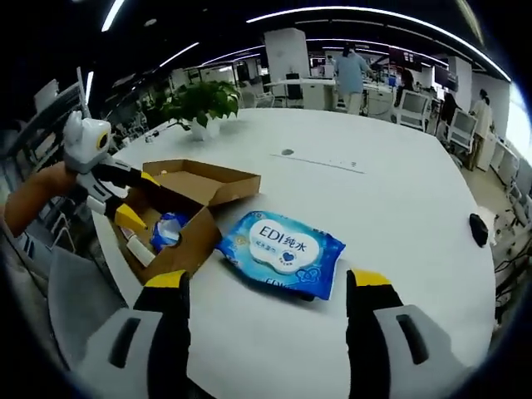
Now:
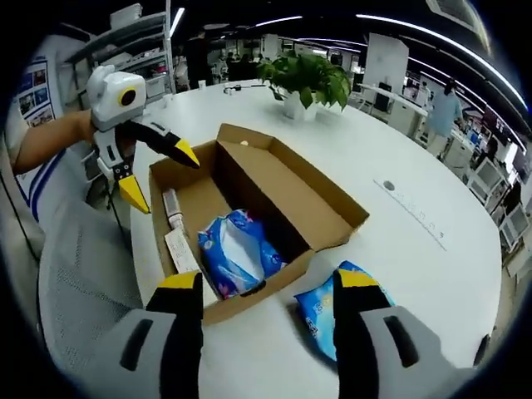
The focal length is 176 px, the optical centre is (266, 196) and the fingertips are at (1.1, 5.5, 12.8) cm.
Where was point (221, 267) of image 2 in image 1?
[162, 245]
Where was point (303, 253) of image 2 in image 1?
[200, 210]
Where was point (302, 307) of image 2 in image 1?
[223, 251]
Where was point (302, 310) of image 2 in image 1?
[224, 253]
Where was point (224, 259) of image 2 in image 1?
[162, 240]
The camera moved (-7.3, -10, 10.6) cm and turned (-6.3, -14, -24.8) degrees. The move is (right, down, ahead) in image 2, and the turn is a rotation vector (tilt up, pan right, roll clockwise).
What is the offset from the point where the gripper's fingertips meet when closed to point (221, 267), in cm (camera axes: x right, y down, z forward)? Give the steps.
Match in image 1: (162, 245)
Lens distortion: too large to triangulate
Depth by eye ≈ 19.2 cm
Right of the camera ≈ -5.4 cm
Down from the camera ≈ 8.5 cm
From the fingertips = (right, down, depth) − fingertips = (-5.4, 8.5, 19.2) − (1.1, 5.5, 12.8) = (-6.5, 3.0, 6.4) cm
Is that point where the fingertips would close? no
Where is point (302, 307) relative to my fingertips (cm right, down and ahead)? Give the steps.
Match in image 1: (223, 251)
Lens distortion: too large to triangulate
Depth by eye ≈ 17.7 cm
Right of the camera ≈ 4.3 cm
Down from the camera ≈ 13.3 cm
From the fingertips = (right, down, depth) − fingertips = (4.3, 13.3, 17.7) − (1.1, 5.5, 12.8) = (3.2, 7.8, 4.9) cm
Is that point where the fingertips would close? no
